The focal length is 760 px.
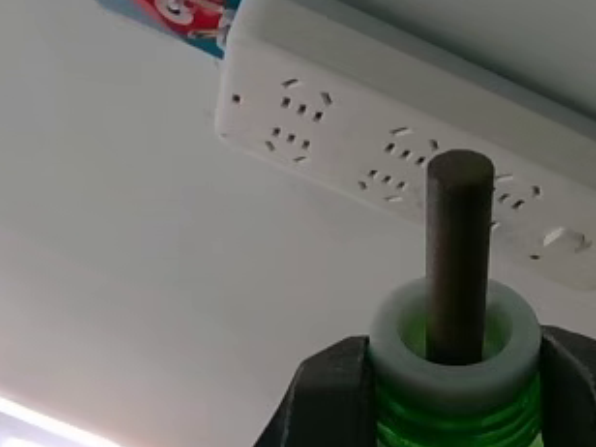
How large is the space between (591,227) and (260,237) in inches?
8.97

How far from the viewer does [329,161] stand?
30.2 cm

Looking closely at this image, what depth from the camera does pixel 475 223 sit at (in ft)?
0.26

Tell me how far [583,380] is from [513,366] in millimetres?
11

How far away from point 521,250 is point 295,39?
130 millimetres

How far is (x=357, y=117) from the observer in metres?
0.27

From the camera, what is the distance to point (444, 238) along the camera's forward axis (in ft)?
0.27

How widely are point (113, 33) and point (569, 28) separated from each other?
0.642 feet

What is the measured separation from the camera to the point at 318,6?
25.1 cm

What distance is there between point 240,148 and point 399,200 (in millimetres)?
67

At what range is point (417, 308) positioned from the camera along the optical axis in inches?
3.75

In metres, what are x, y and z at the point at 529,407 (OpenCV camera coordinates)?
(0.028, 0.022, 0.089)

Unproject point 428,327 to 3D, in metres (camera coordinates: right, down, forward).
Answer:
(0.016, 0.013, 0.091)

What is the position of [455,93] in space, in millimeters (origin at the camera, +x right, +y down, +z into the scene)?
(53, -43, 252)

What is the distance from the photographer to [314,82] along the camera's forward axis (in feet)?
0.87

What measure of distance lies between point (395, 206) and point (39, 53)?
18.8 centimetres

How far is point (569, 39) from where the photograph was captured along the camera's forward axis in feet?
0.81

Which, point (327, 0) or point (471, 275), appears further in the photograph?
point (327, 0)

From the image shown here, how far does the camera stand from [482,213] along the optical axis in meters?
0.08
